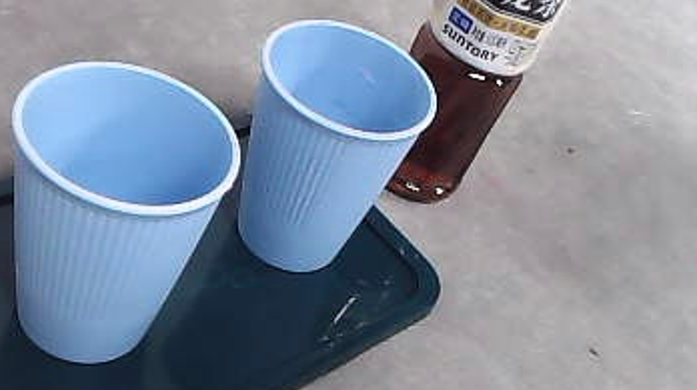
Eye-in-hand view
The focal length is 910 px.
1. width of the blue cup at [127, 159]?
Roughly 74mm.
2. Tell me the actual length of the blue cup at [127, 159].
Roughly 122mm.
